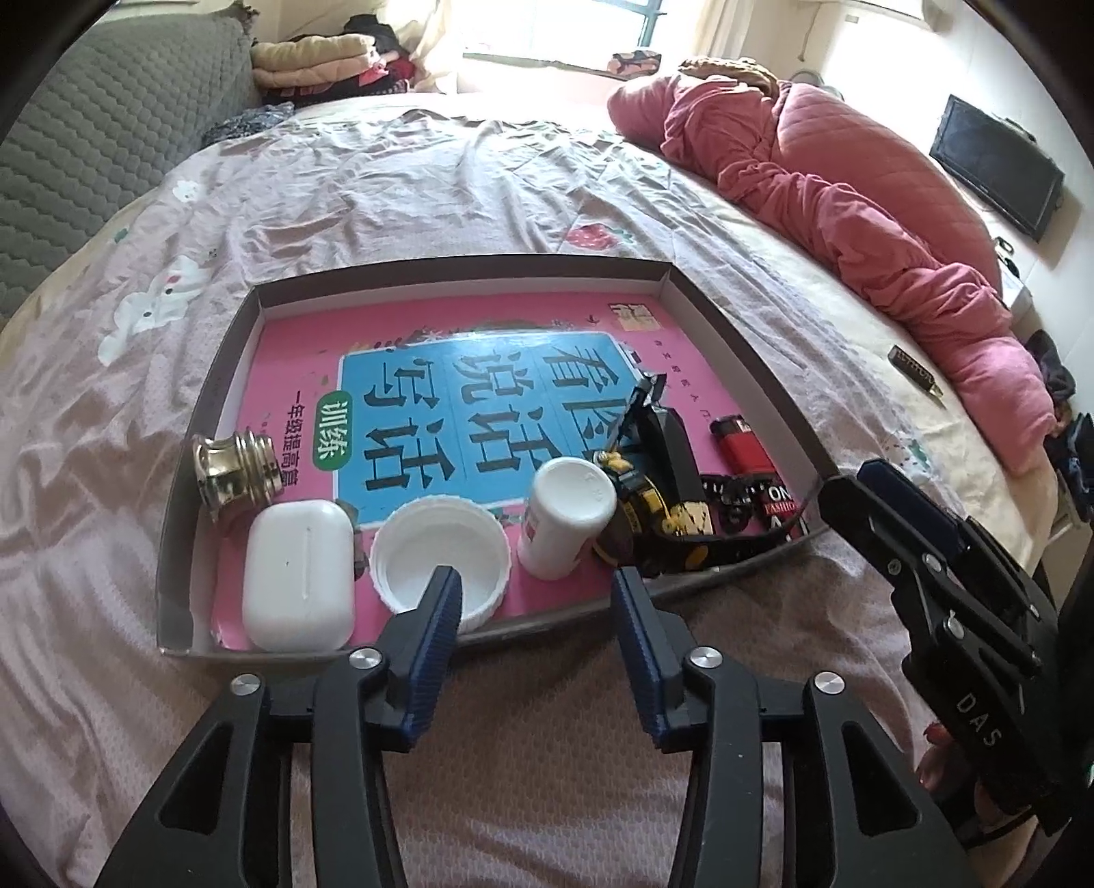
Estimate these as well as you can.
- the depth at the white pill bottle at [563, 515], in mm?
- about 126 millimetres
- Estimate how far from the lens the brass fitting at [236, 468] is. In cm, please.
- about 12.9 centimetres
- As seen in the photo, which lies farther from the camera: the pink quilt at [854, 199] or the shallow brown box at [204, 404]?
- the pink quilt
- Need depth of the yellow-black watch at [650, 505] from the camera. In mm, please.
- about 136 millimetres
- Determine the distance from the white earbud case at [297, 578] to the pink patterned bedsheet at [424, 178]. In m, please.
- about 0.477 metres
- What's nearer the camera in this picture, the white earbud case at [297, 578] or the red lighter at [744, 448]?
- the white earbud case
